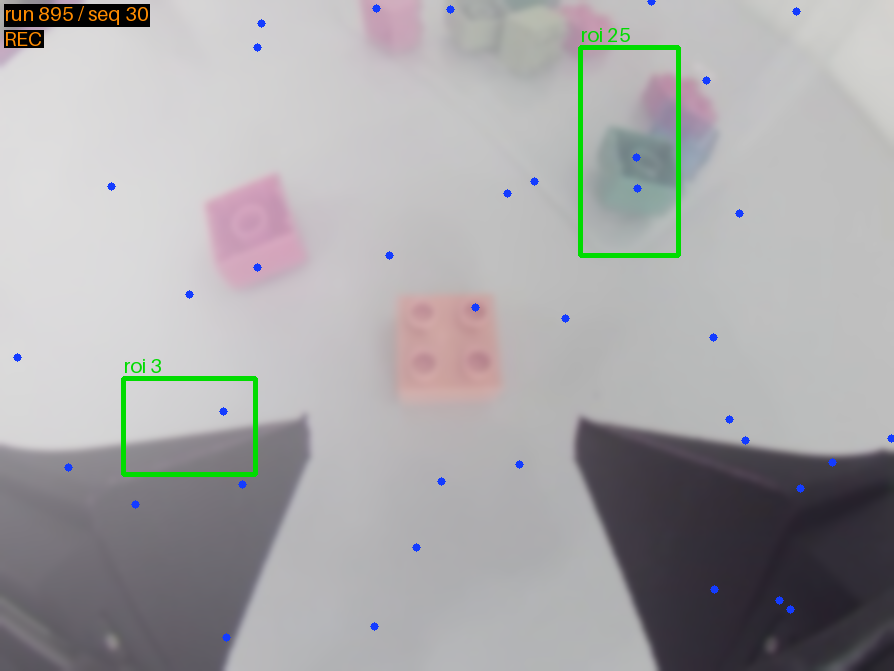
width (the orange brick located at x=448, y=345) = 30 millimetres
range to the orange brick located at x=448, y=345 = 131 millimetres
